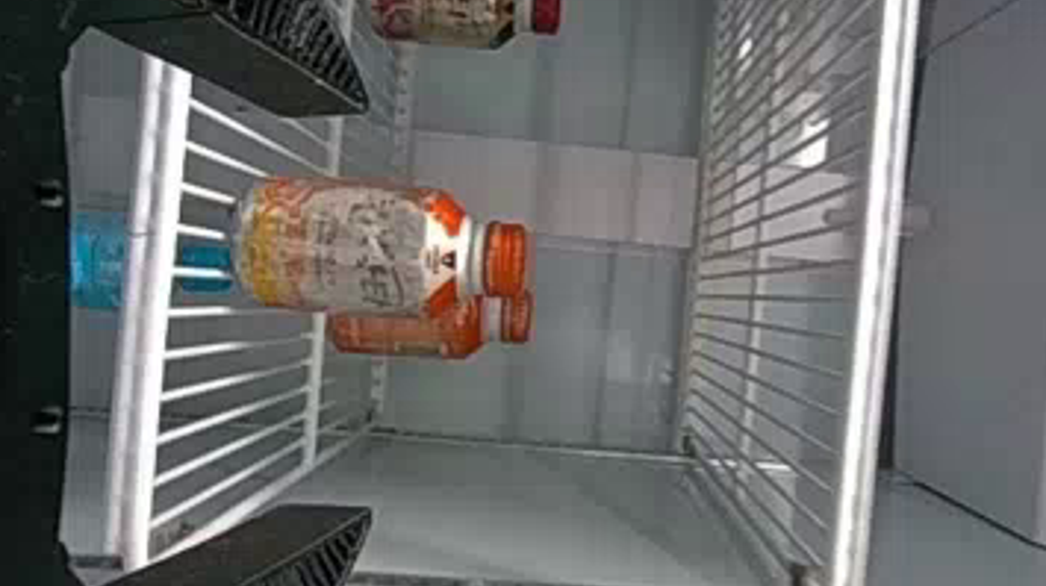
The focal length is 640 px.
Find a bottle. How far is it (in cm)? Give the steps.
Pixel: (355, 245)
Edges: (233, 242), (530, 253)
Size in pixels = √((530 - 233)² + (253 - 242)²) = 297 px
True size ≈ 13.4 cm
Depth = focal length × true size / size in pixels = 640 × 13.4 / 297 = 28.9 cm
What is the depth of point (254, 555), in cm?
13.6
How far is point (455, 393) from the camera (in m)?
0.58
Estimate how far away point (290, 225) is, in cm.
28.7
